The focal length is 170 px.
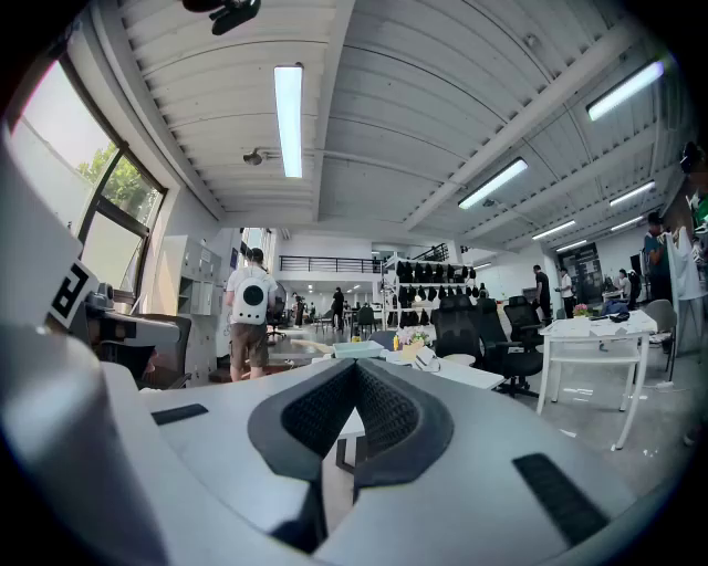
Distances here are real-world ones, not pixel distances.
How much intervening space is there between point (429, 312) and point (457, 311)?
1.169m

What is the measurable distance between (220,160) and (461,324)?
355.3 cm

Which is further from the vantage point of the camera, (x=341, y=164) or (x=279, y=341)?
(x=279, y=341)

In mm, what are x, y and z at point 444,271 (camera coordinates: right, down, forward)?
(1718, -108, 3017)

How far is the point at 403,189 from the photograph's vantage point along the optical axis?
2520 millimetres

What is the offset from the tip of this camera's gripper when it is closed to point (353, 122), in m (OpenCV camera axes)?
(-0.015, -1.694, 1.286)

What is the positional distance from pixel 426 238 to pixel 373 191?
1.953m

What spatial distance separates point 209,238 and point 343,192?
264.2 cm

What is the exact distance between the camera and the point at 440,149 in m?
1.680

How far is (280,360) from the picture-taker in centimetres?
246.2

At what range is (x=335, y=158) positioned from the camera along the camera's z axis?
189.4 centimetres

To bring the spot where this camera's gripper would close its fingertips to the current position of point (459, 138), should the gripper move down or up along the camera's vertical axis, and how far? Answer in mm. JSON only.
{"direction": "up", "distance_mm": 1712}

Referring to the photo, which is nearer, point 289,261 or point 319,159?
point 319,159

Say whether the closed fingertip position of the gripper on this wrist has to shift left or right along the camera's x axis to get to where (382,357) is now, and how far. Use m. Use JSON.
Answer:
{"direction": "right", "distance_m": 0.116}

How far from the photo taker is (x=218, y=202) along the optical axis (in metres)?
2.456

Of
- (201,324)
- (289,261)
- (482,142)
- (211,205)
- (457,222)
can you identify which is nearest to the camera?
(482,142)

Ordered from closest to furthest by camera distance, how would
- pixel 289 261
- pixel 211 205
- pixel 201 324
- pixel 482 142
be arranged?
pixel 482 142, pixel 201 324, pixel 211 205, pixel 289 261

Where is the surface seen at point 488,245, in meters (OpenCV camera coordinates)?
(3.713, -0.867, 3.914)

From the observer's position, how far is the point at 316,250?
5.338m

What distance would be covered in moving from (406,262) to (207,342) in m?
3.337

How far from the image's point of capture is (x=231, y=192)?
227.3 centimetres

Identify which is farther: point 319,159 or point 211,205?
point 211,205

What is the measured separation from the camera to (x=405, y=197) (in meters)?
2.720

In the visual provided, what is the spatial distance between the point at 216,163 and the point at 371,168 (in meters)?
2.165

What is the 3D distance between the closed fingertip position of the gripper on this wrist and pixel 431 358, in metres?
0.758

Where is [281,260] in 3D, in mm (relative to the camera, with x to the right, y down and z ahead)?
(-2393, -539, 5128)

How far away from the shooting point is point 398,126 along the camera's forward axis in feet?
4.688
